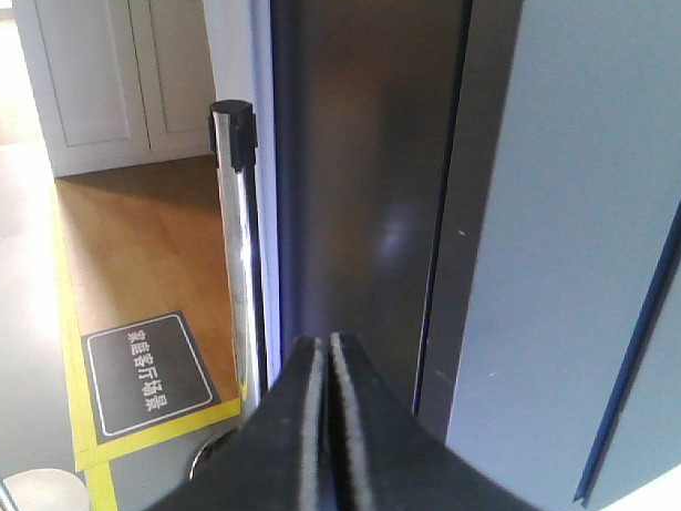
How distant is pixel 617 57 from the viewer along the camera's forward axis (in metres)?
0.61

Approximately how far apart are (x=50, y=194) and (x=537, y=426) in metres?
2.30

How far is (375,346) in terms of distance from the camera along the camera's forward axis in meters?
0.92

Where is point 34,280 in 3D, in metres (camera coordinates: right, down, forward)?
(-1.065, 0.089, 1.889)

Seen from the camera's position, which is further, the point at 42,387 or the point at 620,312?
the point at 42,387

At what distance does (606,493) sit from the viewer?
1.13 meters

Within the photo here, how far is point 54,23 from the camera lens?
7.263 feet

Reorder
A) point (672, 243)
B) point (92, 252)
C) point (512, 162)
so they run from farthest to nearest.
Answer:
point (92, 252), point (672, 243), point (512, 162)

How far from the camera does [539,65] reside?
0.57m

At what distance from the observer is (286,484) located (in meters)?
0.07

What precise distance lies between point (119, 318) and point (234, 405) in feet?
1.85

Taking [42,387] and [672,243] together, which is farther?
[42,387]

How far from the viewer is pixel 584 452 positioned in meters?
1.04

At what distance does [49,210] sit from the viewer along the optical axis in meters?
2.32

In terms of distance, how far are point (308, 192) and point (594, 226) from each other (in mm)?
523

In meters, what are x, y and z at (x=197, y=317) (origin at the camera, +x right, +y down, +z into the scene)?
(-0.453, 0.196, 1.727)

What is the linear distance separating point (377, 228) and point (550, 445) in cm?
49.3
